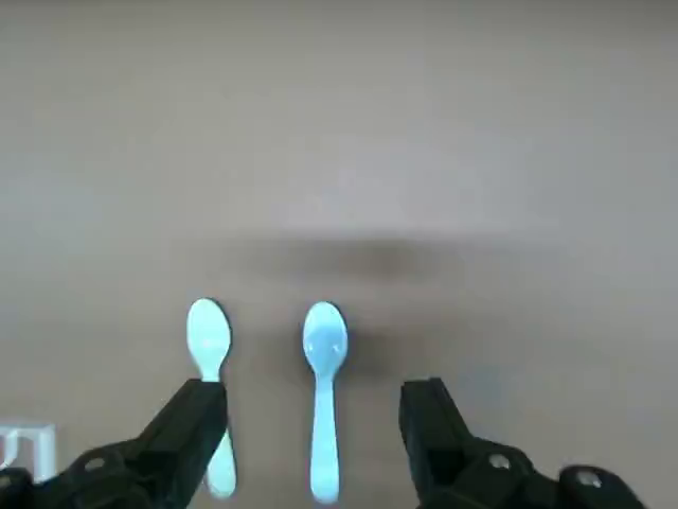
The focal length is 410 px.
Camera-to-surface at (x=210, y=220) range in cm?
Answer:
31.4
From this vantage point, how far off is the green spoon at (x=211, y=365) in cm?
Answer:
31.6
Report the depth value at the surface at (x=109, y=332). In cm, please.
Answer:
32.7
